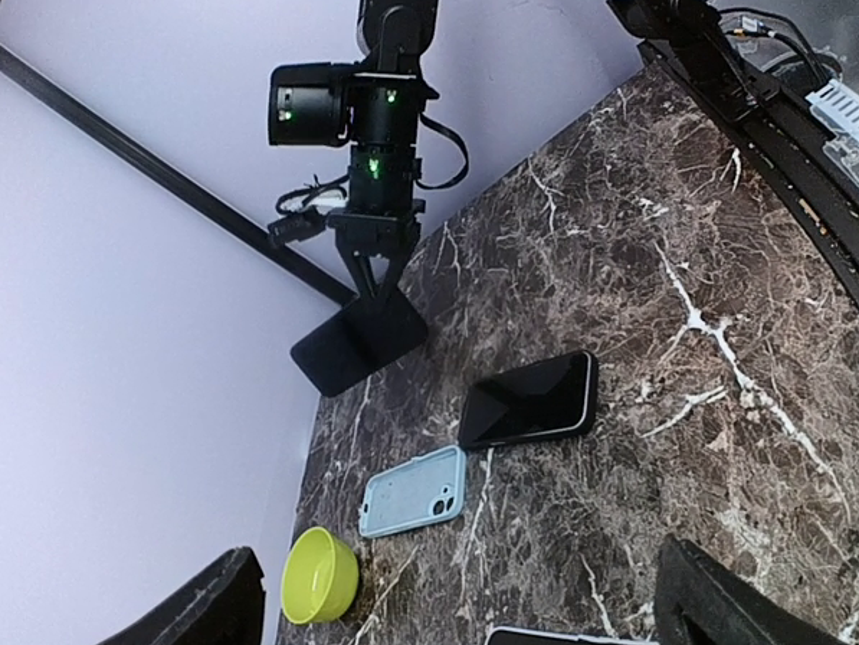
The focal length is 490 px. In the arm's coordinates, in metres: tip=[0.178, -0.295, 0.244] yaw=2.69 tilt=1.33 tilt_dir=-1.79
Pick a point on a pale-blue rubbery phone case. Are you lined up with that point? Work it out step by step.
Pale-blue rubbery phone case: at (405, 494)
Going straight down, the gripper lands at: (748, 625)
Error right in the image ≈ -0.299 m
Error up in the image ≈ 0.205 m
Image right, in the arm's axes = (cos(yaw), sin(yaw)) = (cos(2.69), sin(2.69)) = (-0.900, 0.436)
Image up, in the arm's axes = (-sin(yaw), cos(yaw)) = (-0.436, -0.900)
Move = error right × image right + error up × image up = -0.299 × (-0.900, 0.436) + 0.205 × (-0.436, -0.900) = (0.180, -0.315) m
New position = tip + move = (0.178, -0.295) + (0.180, -0.315) = (0.358, -0.610) m
Distance to move = √(0.180² + (-0.315)²) = 0.363 m
Lined up (within 0.02 m)? 0.363 ≥ 0.02, so no
